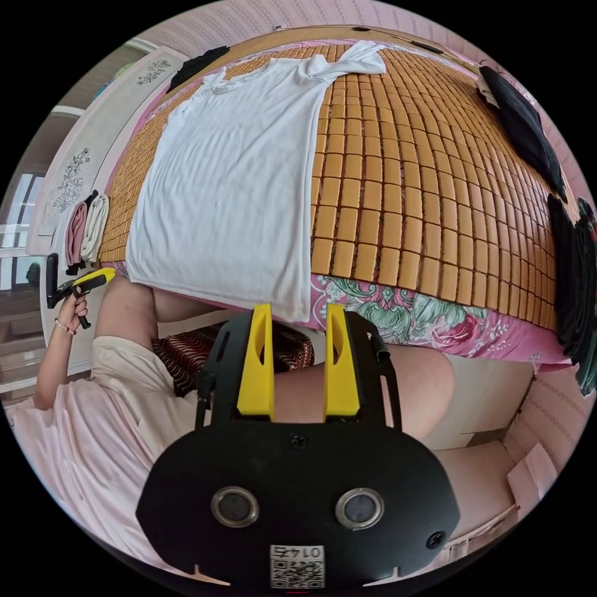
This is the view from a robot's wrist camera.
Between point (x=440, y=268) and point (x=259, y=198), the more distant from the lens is point (x=259, y=198).
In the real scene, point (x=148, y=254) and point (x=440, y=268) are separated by 477 millimetres, point to point.
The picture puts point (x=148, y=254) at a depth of 268 millimetres.
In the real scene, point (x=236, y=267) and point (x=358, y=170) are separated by 188 millimetres, point to point.
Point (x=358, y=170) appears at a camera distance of 160 millimetres.
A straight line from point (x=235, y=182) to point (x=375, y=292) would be 236 millimetres long.
